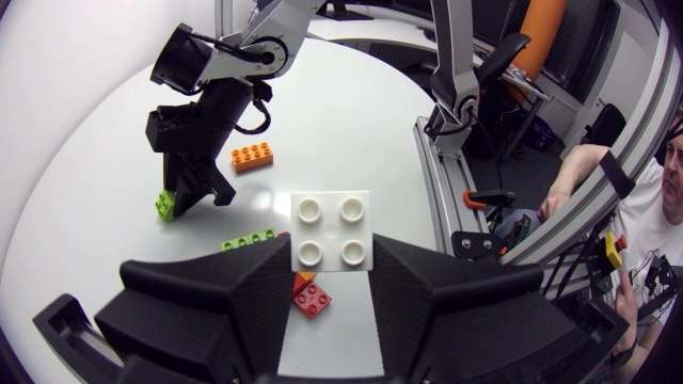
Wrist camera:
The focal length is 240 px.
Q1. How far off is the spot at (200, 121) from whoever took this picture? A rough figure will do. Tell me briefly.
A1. Close to 0.22 metres.

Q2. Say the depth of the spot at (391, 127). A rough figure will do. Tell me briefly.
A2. 0.50 metres from the camera.

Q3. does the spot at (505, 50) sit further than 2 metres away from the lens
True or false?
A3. False.

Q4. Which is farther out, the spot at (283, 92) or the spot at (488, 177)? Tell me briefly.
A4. The more distant is the spot at (488, 177).

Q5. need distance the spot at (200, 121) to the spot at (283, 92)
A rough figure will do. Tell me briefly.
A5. I get 0.34 metres.

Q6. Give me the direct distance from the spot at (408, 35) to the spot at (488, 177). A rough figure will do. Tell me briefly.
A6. Straight line: 1.11 metres.

